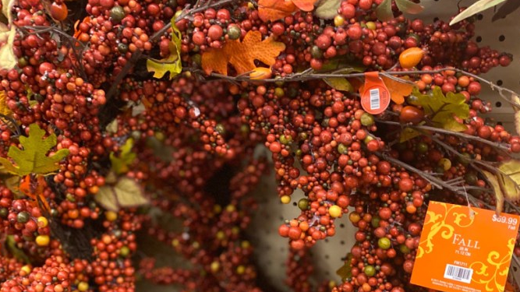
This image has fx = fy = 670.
length (the orange oak leaf at pixel (242, 54)): 6.4 centimeters
the orange oak leaf at pixel (242, 54) camera range: 51.0 centimeters
real distance the orange oak leaf at pixel (242, 54) to the orange hang tag at pixel (465, 251): 22.0 centimeters
